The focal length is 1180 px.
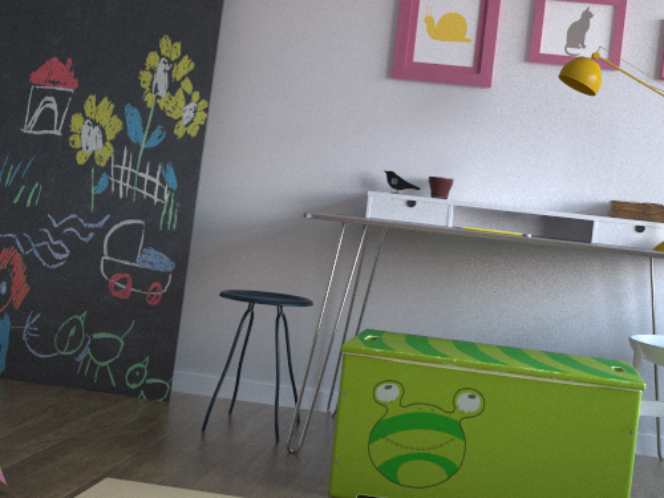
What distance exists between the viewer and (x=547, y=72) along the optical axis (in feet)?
14.2

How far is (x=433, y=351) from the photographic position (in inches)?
128

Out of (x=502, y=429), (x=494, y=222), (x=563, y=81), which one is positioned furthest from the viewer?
(x=494, y=222)

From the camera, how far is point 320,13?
4450mm

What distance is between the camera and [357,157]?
175 inches

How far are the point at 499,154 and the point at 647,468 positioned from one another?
4.07 ft

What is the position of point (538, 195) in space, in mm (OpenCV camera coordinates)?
(766, -197, 4334)

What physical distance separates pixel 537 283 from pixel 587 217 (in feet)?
1.20

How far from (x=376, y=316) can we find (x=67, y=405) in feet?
3.85

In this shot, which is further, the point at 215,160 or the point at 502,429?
the point at 215,160

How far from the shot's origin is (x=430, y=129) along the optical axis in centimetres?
439

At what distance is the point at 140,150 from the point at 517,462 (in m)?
2.02

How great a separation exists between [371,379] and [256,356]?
1.40 m

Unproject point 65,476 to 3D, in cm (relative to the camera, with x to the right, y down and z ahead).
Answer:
(-70, 60, 315)

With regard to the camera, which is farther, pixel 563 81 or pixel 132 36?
pixel 132 36

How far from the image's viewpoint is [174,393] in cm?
453

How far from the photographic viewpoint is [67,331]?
174 inches

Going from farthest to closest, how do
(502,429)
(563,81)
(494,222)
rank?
1. (494,222)
2. (563,81)
3. (502,429)

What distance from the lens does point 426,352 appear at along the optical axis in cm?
321

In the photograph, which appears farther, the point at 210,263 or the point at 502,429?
the point at 210,263

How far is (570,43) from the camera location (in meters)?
4.29

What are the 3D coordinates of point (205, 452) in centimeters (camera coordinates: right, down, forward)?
(-38, 62, 360)

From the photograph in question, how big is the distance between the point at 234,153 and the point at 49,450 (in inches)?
60.0
